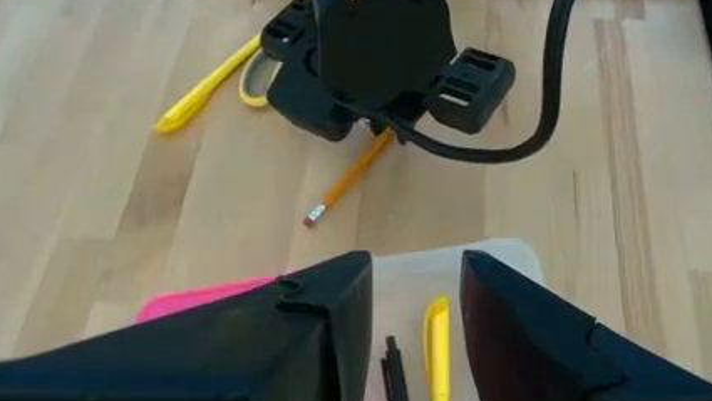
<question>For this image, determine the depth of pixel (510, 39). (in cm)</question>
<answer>48.3 centimeters</answer>
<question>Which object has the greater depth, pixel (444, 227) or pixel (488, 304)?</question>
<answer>pixel (444, 227)</answer>
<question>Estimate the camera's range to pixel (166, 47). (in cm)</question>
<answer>50.8 centimeters</answer>
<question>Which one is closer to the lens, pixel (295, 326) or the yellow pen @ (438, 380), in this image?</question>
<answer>pixel (295, 326)</answer>
